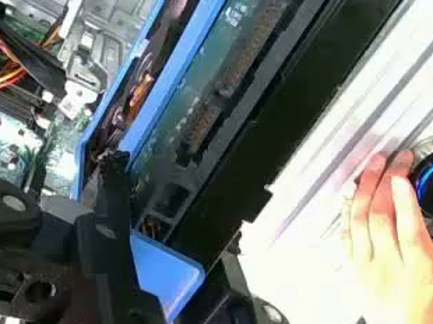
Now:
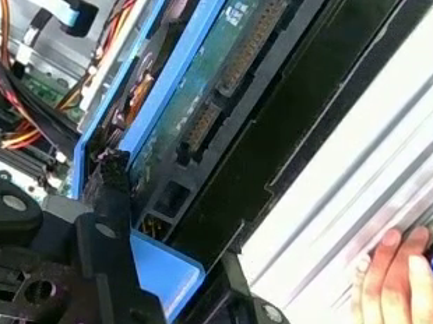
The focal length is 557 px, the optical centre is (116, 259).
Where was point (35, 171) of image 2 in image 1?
[24, 113]
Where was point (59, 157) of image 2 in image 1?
[46, 96]
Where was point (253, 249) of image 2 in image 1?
hidden
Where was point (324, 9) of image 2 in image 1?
moved
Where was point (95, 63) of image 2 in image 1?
out of view
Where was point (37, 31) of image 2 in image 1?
out of view
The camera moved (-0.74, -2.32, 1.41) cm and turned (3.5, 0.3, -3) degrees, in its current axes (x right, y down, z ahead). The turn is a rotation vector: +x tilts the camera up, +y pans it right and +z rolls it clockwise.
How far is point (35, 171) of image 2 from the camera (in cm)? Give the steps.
Match in image 1: (24, 113)
Lens distortion: small
Without the rotation = (24, 113) rotated by (-3.5, -0.3, 3) degrees = (29, 144)
Shift in y = 144 - 171 = -27 px
Pixels from centre = 144 - 259 = -115 px
Depth = (focal length · move down - pixels from centre · move ahead) / shift = (557 · (-2.32) - (-115) · 1.41) / (-27) = (-1292.24 - (-162.15)) / (-27) = -1130.09 / (-27) = 41.9 cm
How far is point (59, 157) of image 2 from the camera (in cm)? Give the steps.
Match in image 1: (46, 96)
Lens distortion: small
Without the rotation = (46, 96) rotated by (-3.5, -0.3, 3) degrees = (52, 129)
Shift in y = 129 - 157 = -28 px
Pixels from centre = 129 - 259 = -130 px
Depth = (focal length · move down - pixels from centre · move ahead) / shift = (557 · (-2.32) - (-130) · 1.41) / (-28) = (-1292.24 - (-183.3)) / (-28) = -1108.94 / (-28) = 39.6 cm
